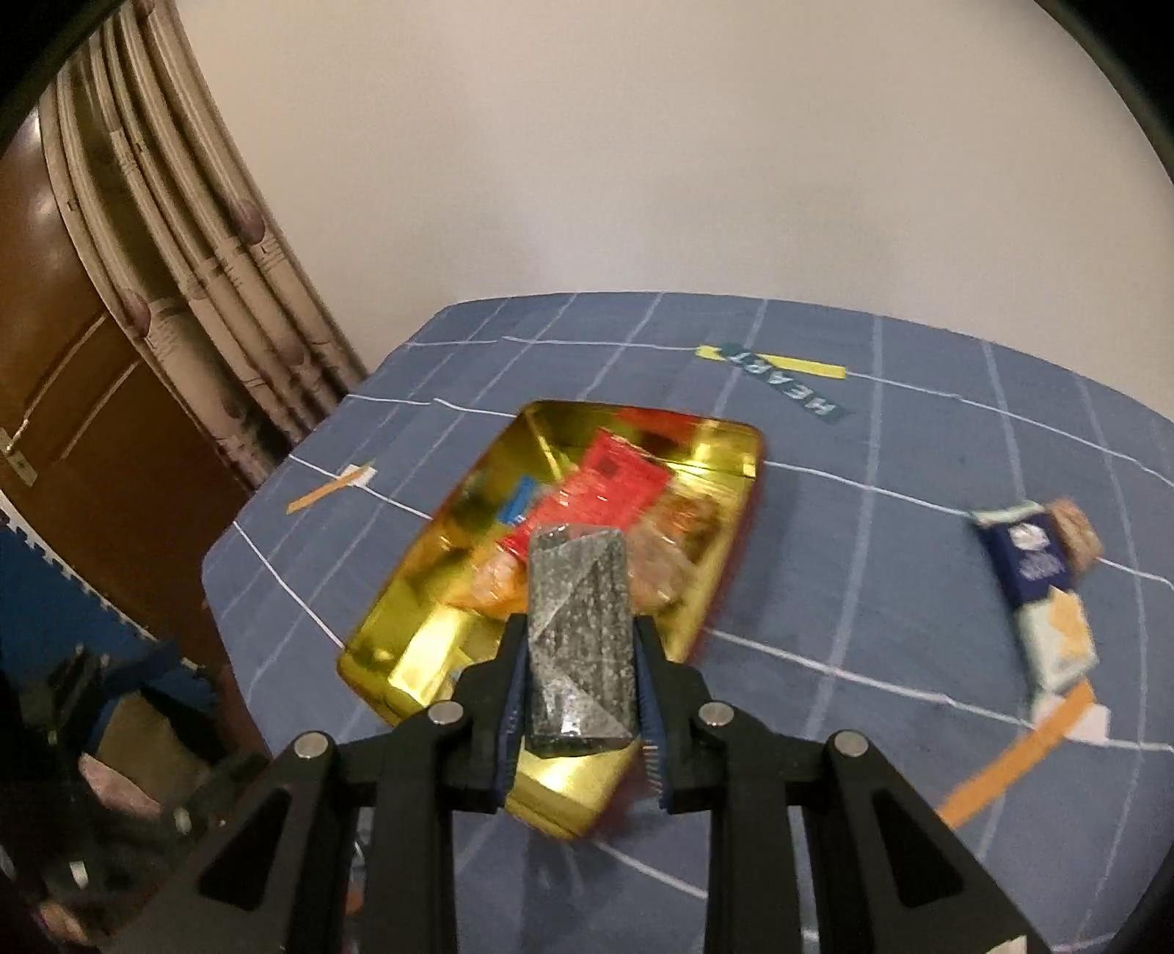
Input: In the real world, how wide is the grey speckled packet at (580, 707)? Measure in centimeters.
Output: approx. 2.5 cm
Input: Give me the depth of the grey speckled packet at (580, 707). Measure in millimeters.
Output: approx. 98 mm
